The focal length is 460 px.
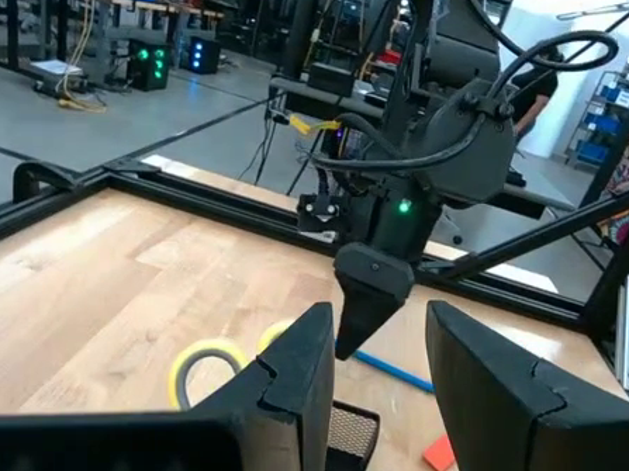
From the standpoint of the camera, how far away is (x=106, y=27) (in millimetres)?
4268

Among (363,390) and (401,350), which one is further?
(401,350)

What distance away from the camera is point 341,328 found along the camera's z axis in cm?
37.1

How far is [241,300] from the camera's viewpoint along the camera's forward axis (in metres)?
0.506

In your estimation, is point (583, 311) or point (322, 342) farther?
point (583, 311)

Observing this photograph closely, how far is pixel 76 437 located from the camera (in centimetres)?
3.6

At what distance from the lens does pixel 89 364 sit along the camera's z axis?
0.375m

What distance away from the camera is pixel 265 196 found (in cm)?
77.7

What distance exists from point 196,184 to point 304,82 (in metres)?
0.537

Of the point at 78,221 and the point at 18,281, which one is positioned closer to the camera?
the point at 18,281

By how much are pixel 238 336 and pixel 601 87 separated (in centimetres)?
554.4

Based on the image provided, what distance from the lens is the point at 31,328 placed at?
0.395m

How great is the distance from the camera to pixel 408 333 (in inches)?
20.83

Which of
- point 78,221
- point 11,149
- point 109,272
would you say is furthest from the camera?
point 11,149

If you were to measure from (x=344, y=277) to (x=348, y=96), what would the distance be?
0.856 m

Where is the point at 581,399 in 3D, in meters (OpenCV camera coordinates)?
(0.036, 0.022, 0.059)

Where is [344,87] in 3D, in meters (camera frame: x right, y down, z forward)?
(0.072, -0.354, 1.087)

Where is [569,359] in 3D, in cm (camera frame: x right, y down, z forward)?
(33.0, 16.0, 56.9)

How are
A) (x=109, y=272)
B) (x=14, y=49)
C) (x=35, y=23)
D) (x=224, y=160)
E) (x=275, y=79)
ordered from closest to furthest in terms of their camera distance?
(x=109, y=272), (x=275, y=79), (x=224, y=160), (x=14, y=49), (x=35, y=23)

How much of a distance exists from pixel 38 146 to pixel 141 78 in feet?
7.127

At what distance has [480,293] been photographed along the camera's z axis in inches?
25.26

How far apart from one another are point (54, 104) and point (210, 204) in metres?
3.615
